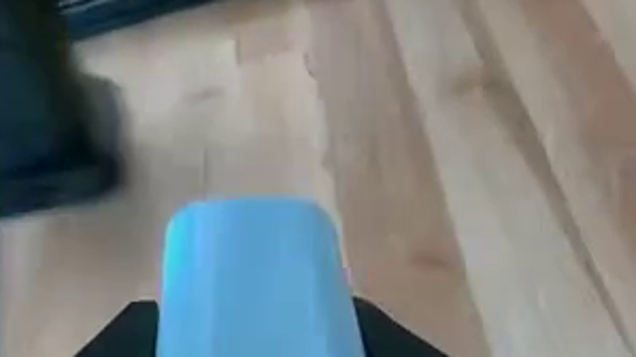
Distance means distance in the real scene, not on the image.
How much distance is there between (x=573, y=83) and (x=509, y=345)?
5.22 inches

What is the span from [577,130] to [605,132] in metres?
0.010

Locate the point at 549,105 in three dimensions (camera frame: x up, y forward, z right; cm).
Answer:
(3.1, 32.7, 9.8)

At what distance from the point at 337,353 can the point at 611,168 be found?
0.247 m

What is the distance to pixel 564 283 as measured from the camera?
268 mm

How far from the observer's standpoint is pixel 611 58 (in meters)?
0.338

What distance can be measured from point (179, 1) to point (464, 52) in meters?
0.184

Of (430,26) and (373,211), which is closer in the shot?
(373,211)

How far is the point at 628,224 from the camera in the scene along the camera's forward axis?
28.0 centimetres

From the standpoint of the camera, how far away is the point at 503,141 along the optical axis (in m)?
0.319

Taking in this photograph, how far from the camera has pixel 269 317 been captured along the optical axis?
0.081 m

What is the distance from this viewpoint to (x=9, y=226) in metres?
0.345

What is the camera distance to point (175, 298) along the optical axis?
8.5 centimetres

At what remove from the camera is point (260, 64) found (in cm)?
38.8

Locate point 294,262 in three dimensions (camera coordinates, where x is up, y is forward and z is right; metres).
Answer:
(-0.011, 0.090, -0.003)

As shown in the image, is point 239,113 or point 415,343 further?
point 239,113

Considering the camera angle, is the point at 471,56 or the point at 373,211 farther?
the point at 471,56
